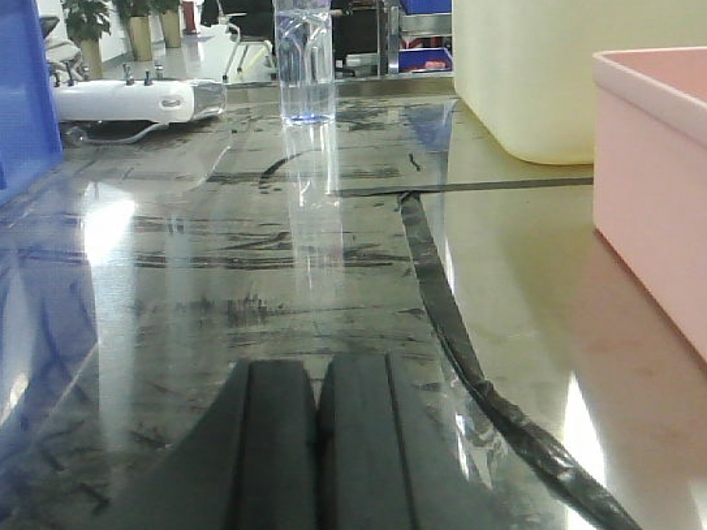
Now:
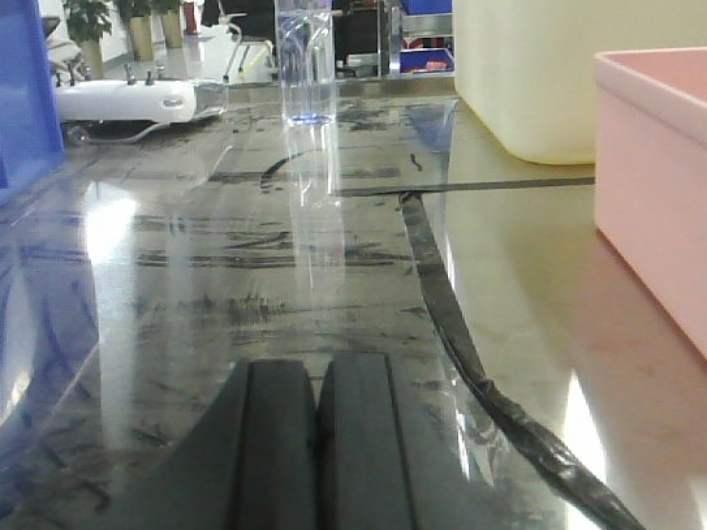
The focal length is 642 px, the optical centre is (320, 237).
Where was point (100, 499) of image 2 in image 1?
[98, 502]
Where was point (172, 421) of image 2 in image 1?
[170, 423]
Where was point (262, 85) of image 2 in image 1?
[261, 85]
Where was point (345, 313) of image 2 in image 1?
[344, 314]
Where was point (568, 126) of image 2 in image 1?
[567, 127]
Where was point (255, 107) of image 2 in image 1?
[254, 107]
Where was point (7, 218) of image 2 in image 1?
[5, 219]
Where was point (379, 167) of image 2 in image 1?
[378, 167]
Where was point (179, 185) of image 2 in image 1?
[177, 186]
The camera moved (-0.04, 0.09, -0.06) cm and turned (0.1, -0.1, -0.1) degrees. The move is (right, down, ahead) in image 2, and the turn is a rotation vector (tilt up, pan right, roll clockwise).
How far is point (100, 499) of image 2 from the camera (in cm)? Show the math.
In image 1: (98, 502)
Lens distortion: small
Without the rotation = (98, 502) rotated by (-0.1, 0.1, 0.1) degrees = (99, 503)
Disparity in y = 503 - 499 = 4 px, too small to triangulate
Estimated depth: about 21.3 cm
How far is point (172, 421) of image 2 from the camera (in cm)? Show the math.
In image 1: (170, 423)
Lens distortion: small
Without the rotation = (170, 423) rotated by (-0.1, 0.1, 0.1) degrees = (171, 424)
Disparity in y = 424 - 421 = 3 px, too small to triangulate
Estimated depth: about 24.9 cm
